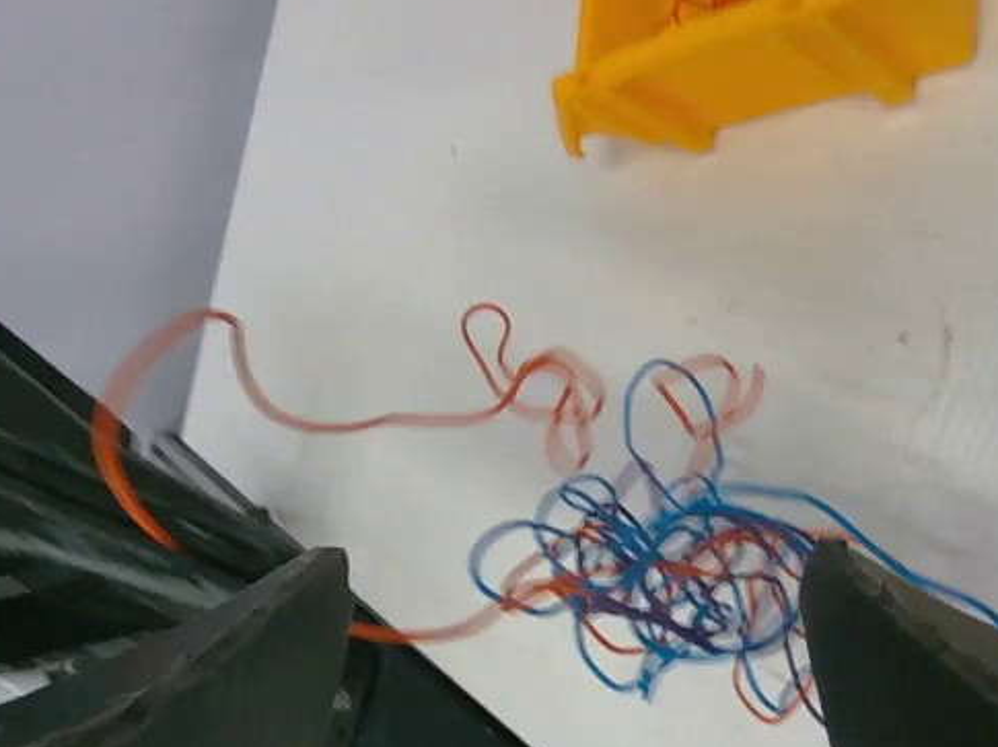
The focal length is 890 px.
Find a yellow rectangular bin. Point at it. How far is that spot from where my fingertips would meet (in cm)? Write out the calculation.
Where the fingertips would meet: pixel (576, 559), depth ≈ 14.9 cm
Yellow rectangular bin: pixel (725, 33), depth ≈ 28.3 cm
Forward = object depth - fingertip depth = 28.3 - 14.9 = 13.4 cm
Right of the fingertips ≈ 4.6 cm
Down from the fingertips ≈ -15.2 cm
Straight-line distance = √(forward² + right² + down²) = √(13.4² + 4.6² + (-15.2)²) = 20.8 cm
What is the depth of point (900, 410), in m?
0.31
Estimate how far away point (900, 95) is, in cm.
31.3
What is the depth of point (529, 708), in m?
0.43
